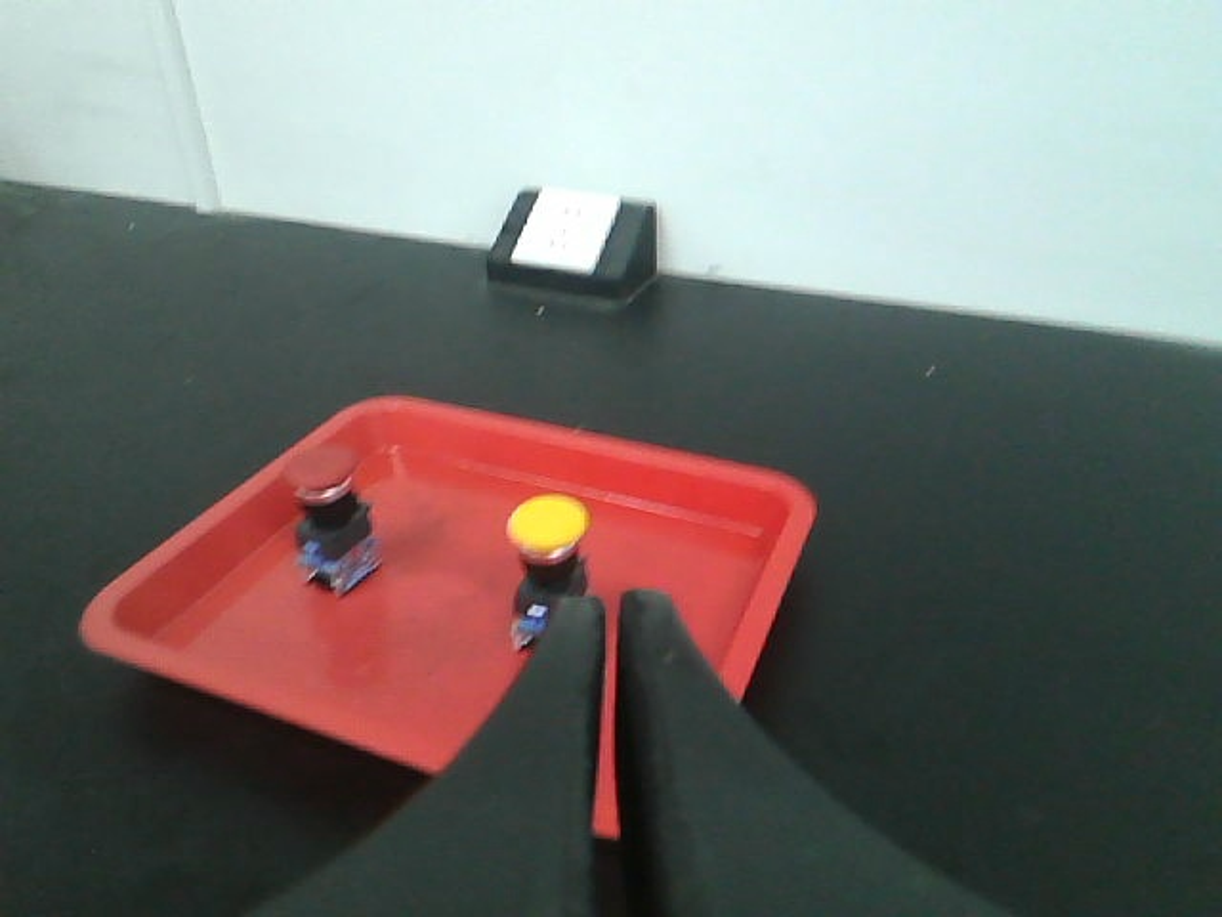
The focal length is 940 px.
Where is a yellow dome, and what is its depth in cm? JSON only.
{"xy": [548, 524], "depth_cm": 45.6}
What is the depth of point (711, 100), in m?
0.837
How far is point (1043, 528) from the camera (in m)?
0.571
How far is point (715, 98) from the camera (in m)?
0.834
